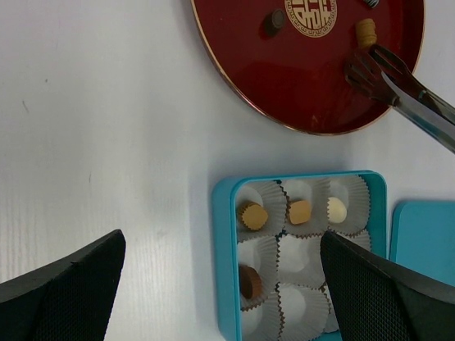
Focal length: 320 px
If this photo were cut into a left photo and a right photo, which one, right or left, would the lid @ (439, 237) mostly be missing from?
left
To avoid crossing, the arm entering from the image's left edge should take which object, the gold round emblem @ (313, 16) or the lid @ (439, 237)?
the gold round emblem
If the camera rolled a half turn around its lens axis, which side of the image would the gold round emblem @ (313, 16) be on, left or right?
left
